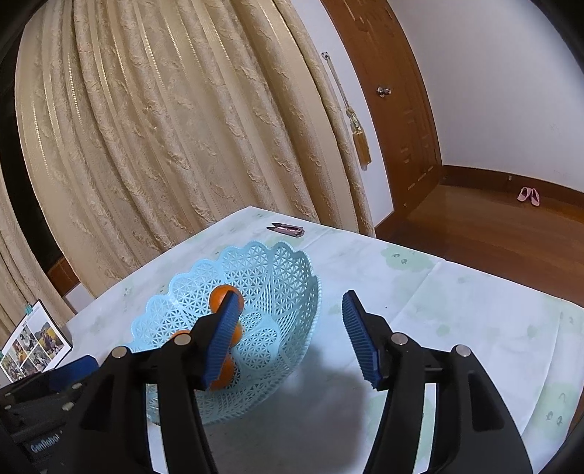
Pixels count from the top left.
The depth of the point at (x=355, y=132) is 1.081 m.
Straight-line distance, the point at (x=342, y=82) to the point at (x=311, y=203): 0.736 m.
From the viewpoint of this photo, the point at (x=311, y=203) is 0.913 m away.
